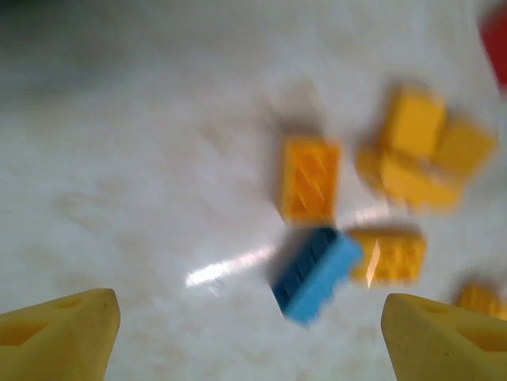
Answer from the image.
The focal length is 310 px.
**Question:** Reading the scene right to left like a line of text, which comes first, the yellow brick @ column 463, row 148 or the larger blue lego @ column 325, row 261?
**Answer:** the yellow brick

**Question:** Trimming the image from the top edge downward, which of the larger blue lego @ column 325, row 261 or the yellow brick @ column 463, row 148 stays visible longer?
**Answer:** the larger blue lego

**Question:** If you walked around to the far side and faced the camera, would the larger blue lego @ column 325, row 261 be on your right or left relative to the yellow brick @ column 463, row 148?
**Answer:** right

